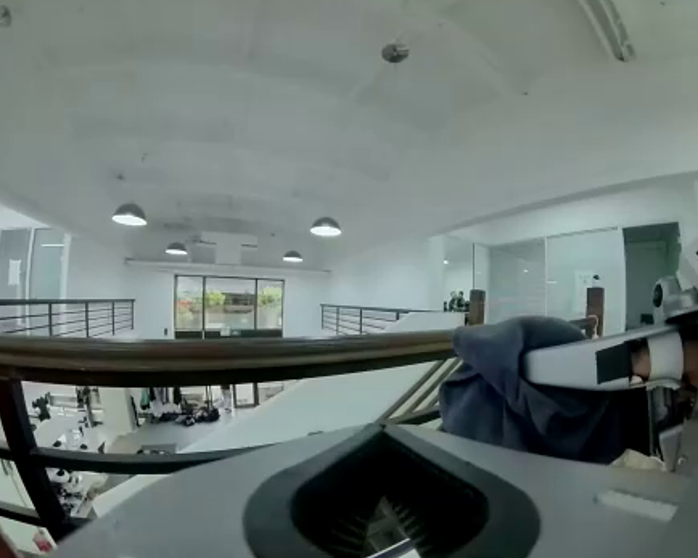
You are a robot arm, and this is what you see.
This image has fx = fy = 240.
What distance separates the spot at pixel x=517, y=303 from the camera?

Roughly 381.7 cm.

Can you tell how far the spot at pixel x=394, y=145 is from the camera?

The spot at pixel x=394, y=145 sits about 354.6 cm away.

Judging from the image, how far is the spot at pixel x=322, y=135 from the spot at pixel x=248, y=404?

Just about 780.8 cm.

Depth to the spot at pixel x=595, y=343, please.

Estimated at 9.5 cm.

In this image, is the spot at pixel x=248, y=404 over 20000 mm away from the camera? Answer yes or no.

no

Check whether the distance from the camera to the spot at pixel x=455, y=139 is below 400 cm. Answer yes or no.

yes

